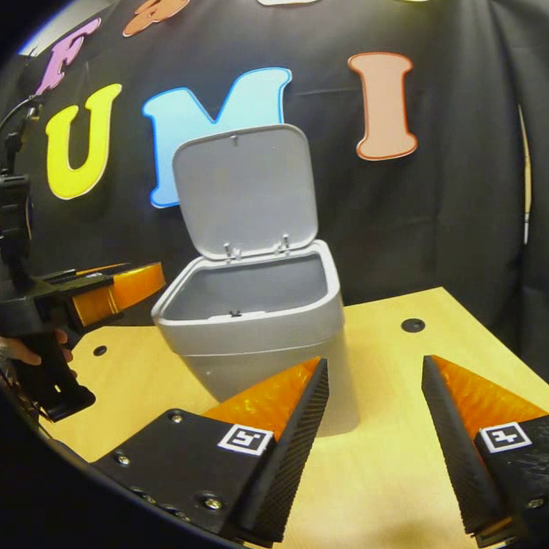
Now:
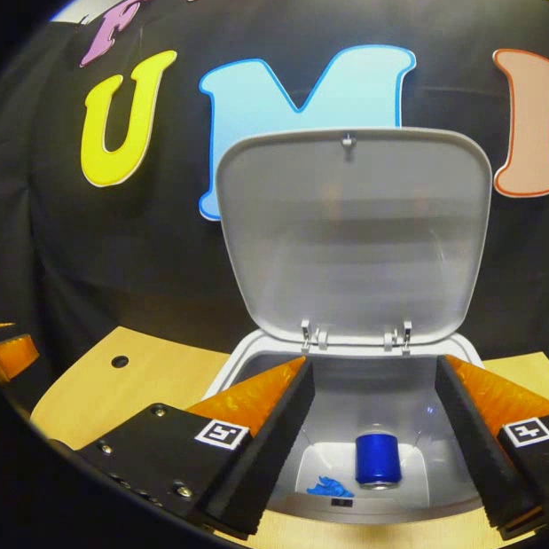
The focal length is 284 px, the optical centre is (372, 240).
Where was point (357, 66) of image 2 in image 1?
[252, 85]
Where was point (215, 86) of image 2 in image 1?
[154, 111]
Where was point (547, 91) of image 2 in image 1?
[396, 79]
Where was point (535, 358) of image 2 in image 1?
[438, 295]
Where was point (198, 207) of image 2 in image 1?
[149, 203]
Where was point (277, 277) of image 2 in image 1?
[208, 217]
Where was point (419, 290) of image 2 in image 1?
[285, 212]
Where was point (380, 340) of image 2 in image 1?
[271, 249]
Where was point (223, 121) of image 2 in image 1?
[163, 137]
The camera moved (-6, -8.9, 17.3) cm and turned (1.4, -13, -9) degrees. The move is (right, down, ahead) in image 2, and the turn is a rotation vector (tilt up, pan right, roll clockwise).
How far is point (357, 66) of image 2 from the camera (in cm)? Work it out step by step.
Same point in image 1: (252, 85)
Lens distortion: too large to triangulate
Depth: about 34.2 cm
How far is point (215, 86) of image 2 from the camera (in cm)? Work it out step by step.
Same point in image 1: (154, 111)
Lens distortion: too large to triangulate
Depth: about 34.6 cm
